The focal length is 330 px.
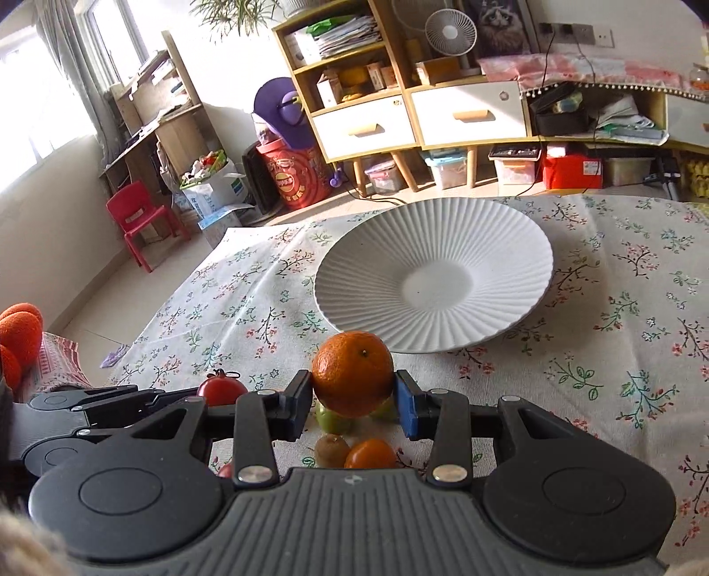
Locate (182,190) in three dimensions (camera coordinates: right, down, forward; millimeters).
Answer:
(-861, -568, 1461)

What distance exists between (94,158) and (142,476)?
8.843 feet

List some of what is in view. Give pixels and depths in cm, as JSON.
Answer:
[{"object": "brown kiwi", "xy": [331, 449], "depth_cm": 19.0}, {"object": "small orange", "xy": [370, 453], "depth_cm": 17.7}, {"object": "white ribbed plate", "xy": [487, 240], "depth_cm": 29.0}]

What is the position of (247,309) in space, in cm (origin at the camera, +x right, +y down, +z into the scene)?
(-11.8, 0.9, 36.5)

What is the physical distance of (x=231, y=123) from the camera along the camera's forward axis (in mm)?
1499

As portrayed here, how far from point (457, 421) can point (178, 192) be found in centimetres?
189.8

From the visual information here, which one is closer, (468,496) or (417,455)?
(468,496)

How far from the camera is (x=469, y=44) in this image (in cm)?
78.7

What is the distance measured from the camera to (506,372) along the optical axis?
0.206m

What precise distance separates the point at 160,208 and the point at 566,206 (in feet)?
6.388

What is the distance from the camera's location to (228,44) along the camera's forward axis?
1.135 meters

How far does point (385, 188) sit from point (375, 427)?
116.2 cm

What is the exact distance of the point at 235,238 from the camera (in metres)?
0.556

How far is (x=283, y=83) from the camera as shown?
1.109 metres

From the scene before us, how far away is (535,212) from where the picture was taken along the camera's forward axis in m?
0.323

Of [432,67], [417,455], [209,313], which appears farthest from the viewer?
[432,67]

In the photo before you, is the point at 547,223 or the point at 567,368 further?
the point at 547,223

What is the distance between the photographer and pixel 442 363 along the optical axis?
0.746ft
